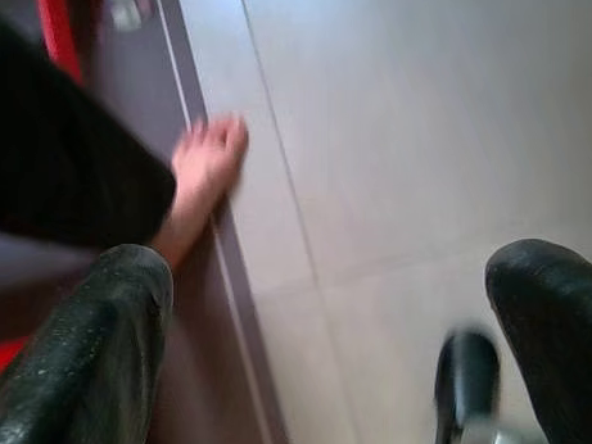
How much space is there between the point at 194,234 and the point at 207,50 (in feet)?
0.874

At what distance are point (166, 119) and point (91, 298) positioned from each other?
0.716 m

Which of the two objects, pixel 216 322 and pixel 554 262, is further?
pixel 216 322

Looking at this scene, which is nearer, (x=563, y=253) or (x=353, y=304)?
(x=563, y=253)

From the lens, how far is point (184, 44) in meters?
0.763

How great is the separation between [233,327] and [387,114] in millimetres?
349

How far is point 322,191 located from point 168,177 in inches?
8.54

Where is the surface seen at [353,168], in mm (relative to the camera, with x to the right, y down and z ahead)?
(77, -71, 694)

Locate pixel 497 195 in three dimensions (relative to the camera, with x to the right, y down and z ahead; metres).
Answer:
(0.255, -0.033, 0.660)

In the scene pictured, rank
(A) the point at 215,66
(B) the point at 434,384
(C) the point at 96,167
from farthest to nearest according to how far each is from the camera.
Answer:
(A) the point at 215,66 → (B) the point at 434,384 → (C) the point at 96,167

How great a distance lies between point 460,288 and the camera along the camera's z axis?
0.651 metres

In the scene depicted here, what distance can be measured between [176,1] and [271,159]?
282 millimetres

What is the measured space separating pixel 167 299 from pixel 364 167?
0.613 meters

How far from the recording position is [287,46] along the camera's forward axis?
73.0 cm

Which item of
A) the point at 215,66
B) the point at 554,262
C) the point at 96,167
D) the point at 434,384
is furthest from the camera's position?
the point at 215,66

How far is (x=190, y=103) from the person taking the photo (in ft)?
2.466

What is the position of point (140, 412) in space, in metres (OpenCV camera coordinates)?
(-0.024, 0.030, 0.081)

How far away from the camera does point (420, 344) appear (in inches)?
25.60

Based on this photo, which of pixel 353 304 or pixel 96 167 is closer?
pixel 96 167

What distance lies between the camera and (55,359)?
0.209 ft

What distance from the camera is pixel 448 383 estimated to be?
60.6 centimetres

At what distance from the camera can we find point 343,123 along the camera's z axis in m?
0.704

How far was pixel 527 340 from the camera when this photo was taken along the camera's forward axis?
0.089 meters
